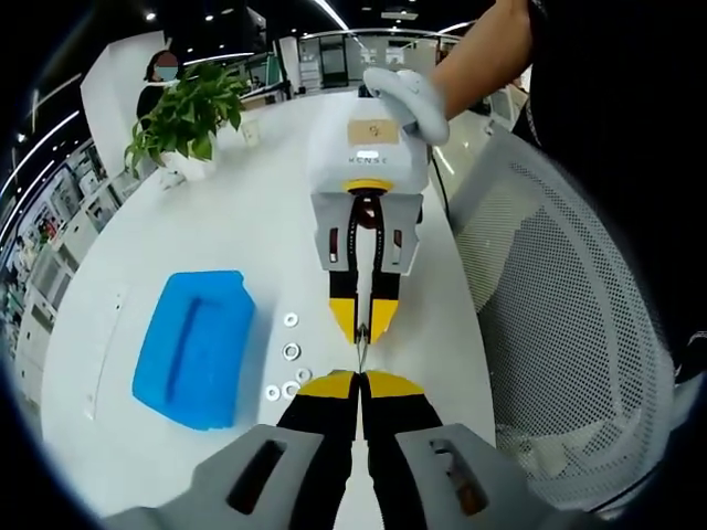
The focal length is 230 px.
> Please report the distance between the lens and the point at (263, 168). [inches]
Measured from the camera, the point at (263, 168) is 19.9 inches away.
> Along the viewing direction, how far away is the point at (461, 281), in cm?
The estimated depth of the point at (461, 281) from the camera is 25.7 centimeters.
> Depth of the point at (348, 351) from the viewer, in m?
The point at (348, 351) sits 0.217 meters from the camera.
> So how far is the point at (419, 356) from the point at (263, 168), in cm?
The direct distance between the point at (419, 356) and the point at (263, 168) works out to 52.8 centimeters.
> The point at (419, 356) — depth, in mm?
The camera sees the point at (419, 356) at a depth of 207 millimeters.
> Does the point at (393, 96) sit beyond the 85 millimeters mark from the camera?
Yes.
